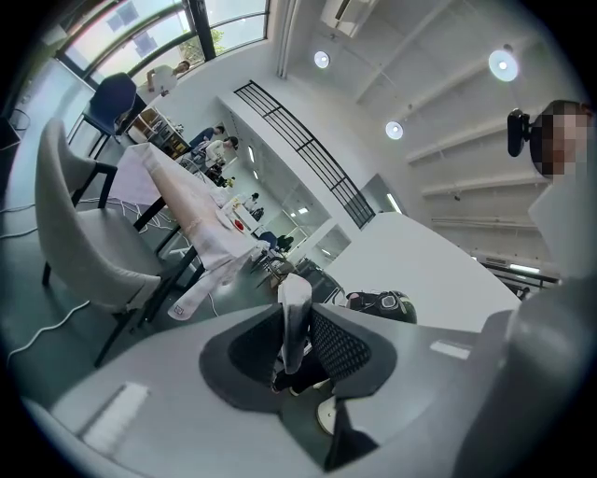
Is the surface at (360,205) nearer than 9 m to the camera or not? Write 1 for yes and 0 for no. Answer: 1
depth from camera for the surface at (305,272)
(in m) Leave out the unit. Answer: 2.86
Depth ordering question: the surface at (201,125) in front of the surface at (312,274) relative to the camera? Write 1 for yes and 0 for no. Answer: 0
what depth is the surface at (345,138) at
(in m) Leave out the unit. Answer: 3.83
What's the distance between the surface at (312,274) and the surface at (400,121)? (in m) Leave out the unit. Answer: 4.69
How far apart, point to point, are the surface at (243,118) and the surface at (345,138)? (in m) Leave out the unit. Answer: 3.13
